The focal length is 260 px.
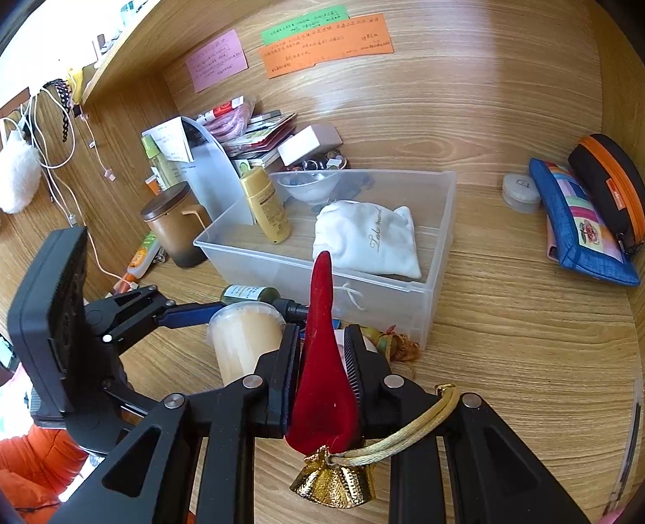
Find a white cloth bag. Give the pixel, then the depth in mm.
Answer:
(369, 239), 228 mm

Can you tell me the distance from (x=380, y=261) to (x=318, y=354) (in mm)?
144

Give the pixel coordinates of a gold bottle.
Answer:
(267, 206)

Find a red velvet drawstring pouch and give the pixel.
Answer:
(321, 380)

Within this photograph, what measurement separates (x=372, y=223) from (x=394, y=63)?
0.788 feet

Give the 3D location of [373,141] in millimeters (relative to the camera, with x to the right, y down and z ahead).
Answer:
(79, -188, 364)

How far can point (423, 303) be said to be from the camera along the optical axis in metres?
0.149

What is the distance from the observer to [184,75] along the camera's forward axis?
368 millimetres

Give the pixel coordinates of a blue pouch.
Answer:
(581, 226)

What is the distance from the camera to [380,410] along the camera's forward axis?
0.070 meters

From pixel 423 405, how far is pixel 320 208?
33.6cm

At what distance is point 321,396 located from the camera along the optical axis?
75 mm

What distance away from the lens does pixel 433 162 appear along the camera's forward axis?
1.130 ft

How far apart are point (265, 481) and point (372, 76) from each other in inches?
18.36

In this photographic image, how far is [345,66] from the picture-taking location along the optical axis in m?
0.292

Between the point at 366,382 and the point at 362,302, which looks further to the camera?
the point at 362,302

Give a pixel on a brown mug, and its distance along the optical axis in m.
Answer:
(174, 226), 0.318 m

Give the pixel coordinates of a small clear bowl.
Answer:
(309,187)

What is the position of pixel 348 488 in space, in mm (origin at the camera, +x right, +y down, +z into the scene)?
(8, 63, 51)

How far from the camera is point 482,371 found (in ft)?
0.522

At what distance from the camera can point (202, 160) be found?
360 mm

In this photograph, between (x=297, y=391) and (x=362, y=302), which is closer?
(x=297, y=391)

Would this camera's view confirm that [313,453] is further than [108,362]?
No
